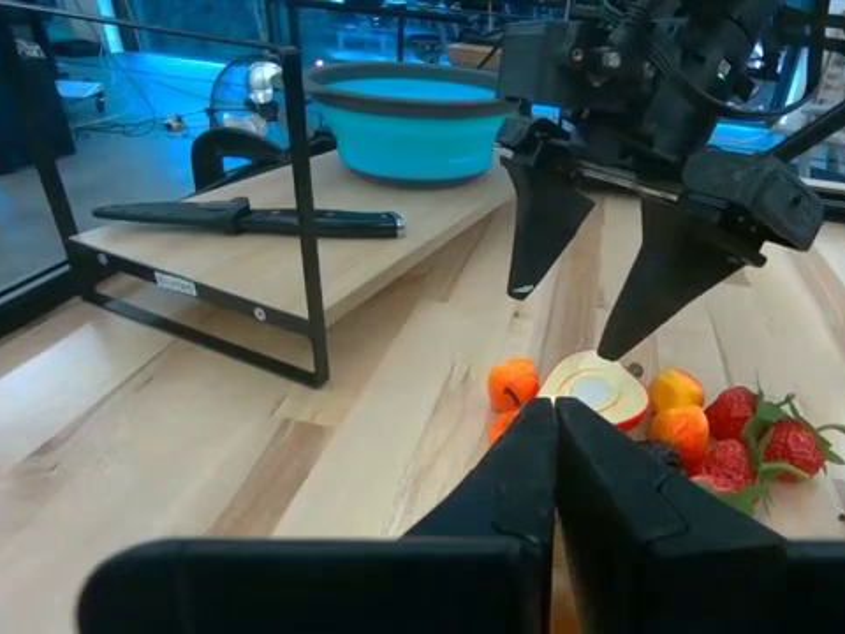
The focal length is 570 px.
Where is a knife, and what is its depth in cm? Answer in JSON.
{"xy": [226, 217], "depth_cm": 39.4}
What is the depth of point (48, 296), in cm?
38.2
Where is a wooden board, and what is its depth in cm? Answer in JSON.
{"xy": [249, 265], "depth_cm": 36.3}
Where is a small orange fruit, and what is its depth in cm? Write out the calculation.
Location: (678, 428)
Edges: (662, 411), (705, 450)
Size in pixels = sqrt((705 - 662)^2 + (450 - 411)^2) = 58 px
Physical size: about 2.9 cm
Distance from the camera = focal length * physical size / size in pixels = 570 * 2.9 / 58 = 28.5 cm
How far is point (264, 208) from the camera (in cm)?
44.6
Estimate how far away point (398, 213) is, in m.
0.455
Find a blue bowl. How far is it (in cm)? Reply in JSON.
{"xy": [412, 115], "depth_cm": 44.6}
